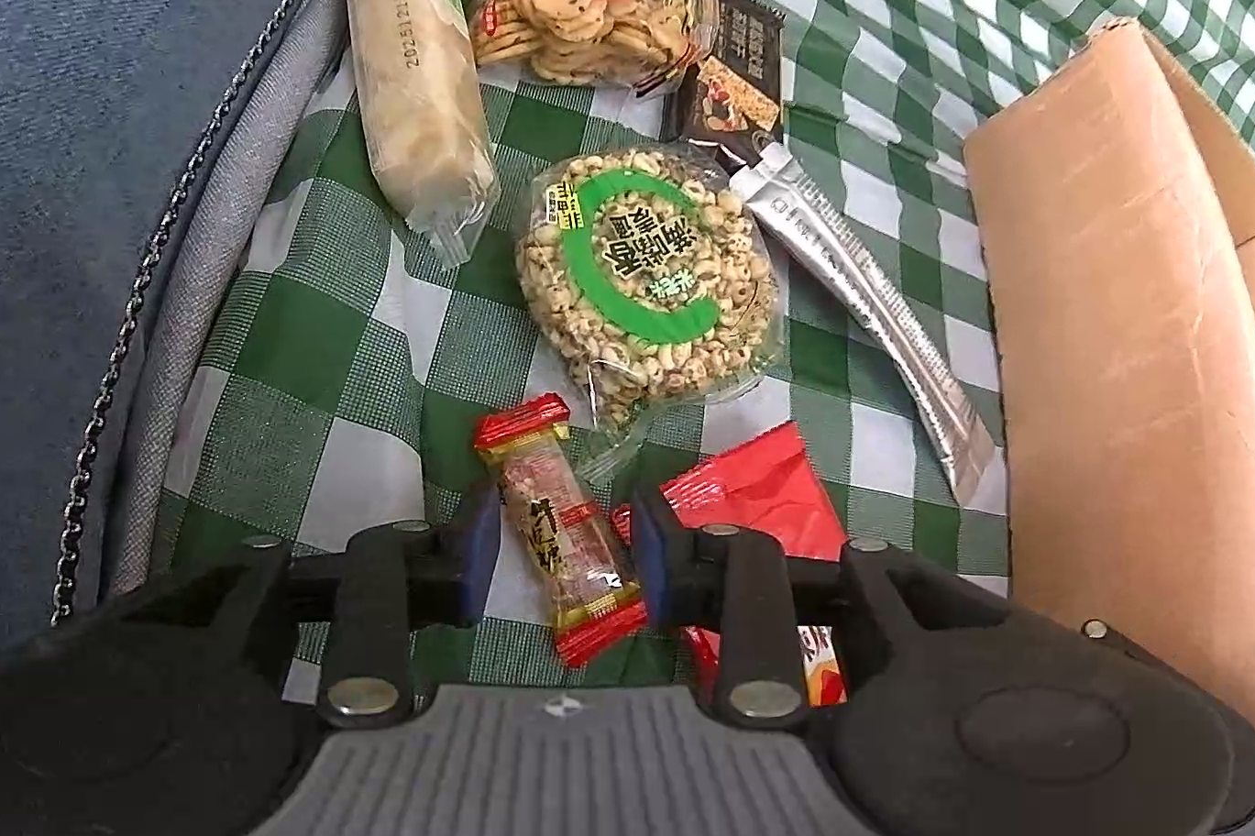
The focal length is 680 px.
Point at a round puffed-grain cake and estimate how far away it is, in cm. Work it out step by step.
Position in the image: (644, 286)
Endpoints: (594, 151), (696, 398)
Apparent size = sqrt((696 - 594)**2 + (398 - 151)**2) = 267 px
True size ~ 8.2 cm
Depth = focal length * true size / apparent size = 680 * 8.2 / 267 = 20.9 cm
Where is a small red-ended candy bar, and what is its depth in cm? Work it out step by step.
Position in the image: (558, 529)
Endpoints: (526, 544), (601, 513)
Apparent size = sqrt((601 - 526)**2 + (544 - 513)**2) = 81 px
True size ~ 2.1 cm
Depth = focal length * true size / apparent size = 680 * 2.1 / 81 = 17.6 cm
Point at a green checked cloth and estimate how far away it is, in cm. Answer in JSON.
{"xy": [310, 308], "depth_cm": 15.9}
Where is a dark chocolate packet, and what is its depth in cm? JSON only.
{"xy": [737, 74], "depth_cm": 25.8}
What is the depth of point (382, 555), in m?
0.09
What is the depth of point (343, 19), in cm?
20.7
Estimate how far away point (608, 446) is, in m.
0.20
